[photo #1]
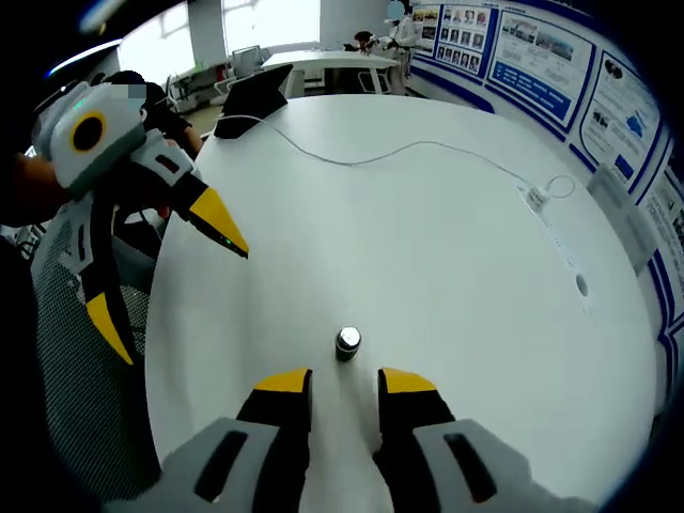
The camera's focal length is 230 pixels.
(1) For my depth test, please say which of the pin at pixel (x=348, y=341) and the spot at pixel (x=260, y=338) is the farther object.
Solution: spot at pixel (x=260, y=338)
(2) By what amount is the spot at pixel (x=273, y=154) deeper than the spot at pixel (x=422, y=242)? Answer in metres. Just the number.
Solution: 0.090
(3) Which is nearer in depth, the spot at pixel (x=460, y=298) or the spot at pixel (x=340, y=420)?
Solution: spot at pixel (x=340, y=420)
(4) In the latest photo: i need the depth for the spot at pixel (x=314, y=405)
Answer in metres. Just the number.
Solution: 0.149
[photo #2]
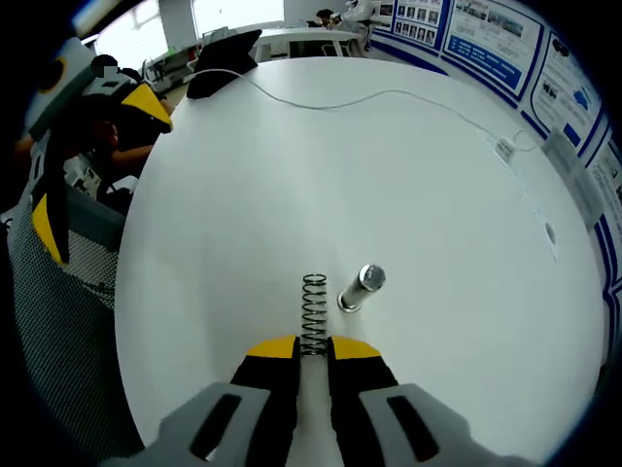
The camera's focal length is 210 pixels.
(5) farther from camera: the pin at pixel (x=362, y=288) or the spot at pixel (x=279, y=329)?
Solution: spot at pixel (x=279, y=329)
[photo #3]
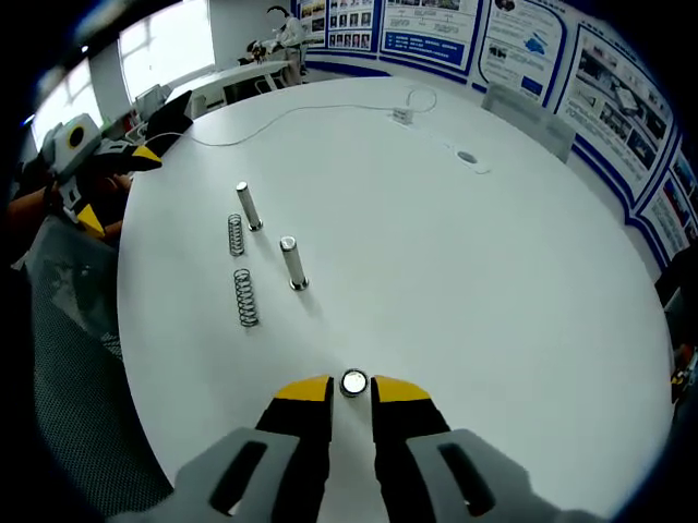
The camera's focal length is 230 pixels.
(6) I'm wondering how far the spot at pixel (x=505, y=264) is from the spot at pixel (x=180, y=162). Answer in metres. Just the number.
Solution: 0.579
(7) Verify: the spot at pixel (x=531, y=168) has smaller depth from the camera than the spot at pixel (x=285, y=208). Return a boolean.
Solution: False
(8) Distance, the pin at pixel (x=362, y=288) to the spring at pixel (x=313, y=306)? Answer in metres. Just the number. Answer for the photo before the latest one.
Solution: 0.058
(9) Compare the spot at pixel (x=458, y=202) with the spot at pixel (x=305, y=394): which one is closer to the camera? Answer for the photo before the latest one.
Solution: spot at pixel (x=305, y=394)
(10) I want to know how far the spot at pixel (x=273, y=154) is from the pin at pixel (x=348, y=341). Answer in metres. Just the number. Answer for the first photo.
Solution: 0.324
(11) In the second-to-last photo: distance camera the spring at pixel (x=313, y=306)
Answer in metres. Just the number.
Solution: 0.131
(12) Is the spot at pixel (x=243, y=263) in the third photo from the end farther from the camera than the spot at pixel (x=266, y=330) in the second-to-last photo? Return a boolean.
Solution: True
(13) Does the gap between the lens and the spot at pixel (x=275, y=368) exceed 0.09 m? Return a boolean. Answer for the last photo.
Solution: True
